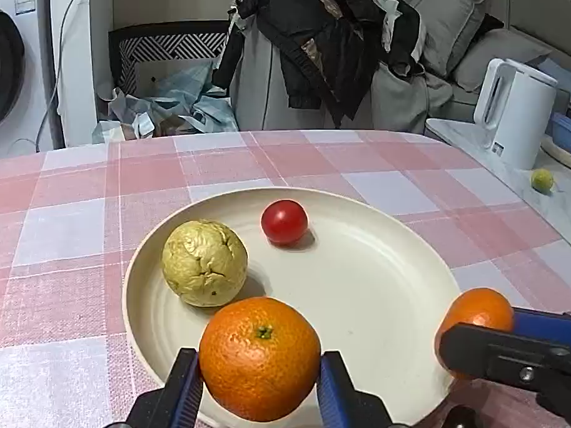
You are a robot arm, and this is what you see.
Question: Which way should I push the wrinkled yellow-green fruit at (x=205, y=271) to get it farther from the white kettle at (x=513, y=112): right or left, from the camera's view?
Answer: left

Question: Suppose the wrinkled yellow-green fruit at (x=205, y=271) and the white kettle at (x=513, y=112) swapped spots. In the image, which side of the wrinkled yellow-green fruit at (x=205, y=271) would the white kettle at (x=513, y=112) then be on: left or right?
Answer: left

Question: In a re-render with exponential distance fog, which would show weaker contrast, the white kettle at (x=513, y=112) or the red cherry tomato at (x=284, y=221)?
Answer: the white kettle

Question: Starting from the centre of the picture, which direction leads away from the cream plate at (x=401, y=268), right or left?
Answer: left

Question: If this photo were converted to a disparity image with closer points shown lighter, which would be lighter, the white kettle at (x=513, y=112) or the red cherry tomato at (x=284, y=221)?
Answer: the red cherry tomato

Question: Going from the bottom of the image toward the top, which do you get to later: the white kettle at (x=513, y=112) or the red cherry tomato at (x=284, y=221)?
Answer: the white kettle

